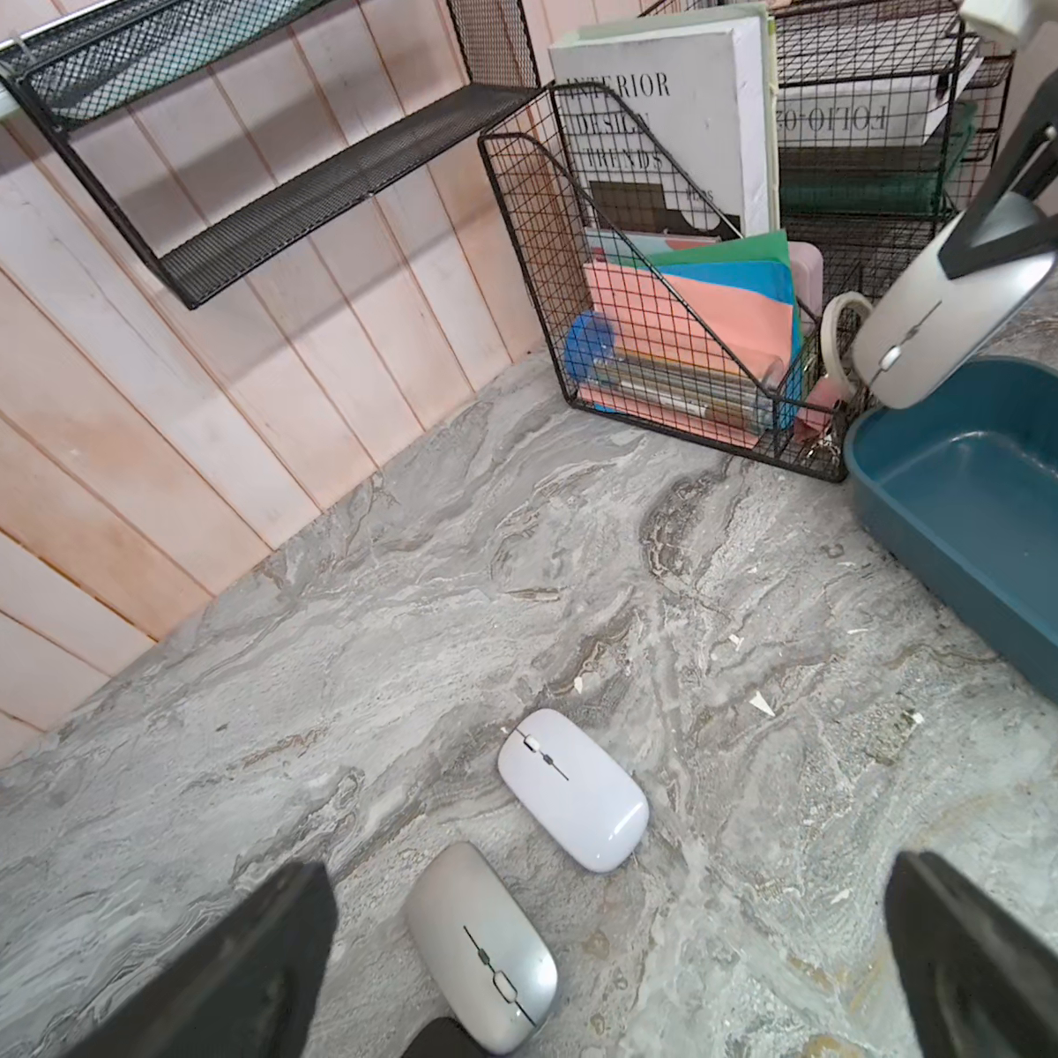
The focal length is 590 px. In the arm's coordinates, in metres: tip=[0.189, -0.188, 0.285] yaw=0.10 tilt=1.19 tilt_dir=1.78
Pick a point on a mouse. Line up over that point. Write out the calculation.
Mouse: pixel (574, 787)
Going straight down, the gripper lands at: (750, 1014)
Gap right in the image ~ -0.090 m
Gap up in the image ~ 0.106 m
Image right, in the arm's axes = (cos(yaw), sin(yaw)) = (cos(0.10), sin(0.10)) = (0.995, 0.100)
Image up, in the arm's axes = (-sin(yaw), cos(yaw)) = (-0.100, 0.995)
Move = gap right * image right + gap up * image up = -0.090 * (0.995, 0.100) + 0.106 * (-0.100, 0.995) = (-0.100, 0.096) m
Target = tip + move = (0.189, -0.188) + (-0.100, 0.096) = (0.089, -0.092) m
Length of the move = sqrt((-0.100)**2 + 0.096**2) = 0.139 m
Lined up before the move (within 0.02 m)? 0.139 >= 0.02, so no
